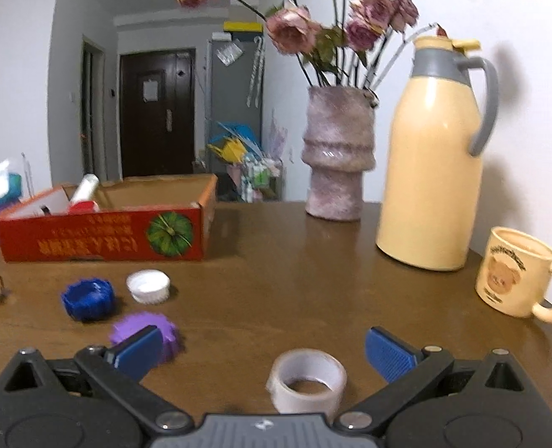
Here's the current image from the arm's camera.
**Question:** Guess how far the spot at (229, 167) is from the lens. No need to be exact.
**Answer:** Approximately 275 cm.

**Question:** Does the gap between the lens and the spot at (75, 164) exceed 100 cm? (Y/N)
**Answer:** Y.

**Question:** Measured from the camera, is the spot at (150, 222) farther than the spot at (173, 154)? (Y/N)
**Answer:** N.

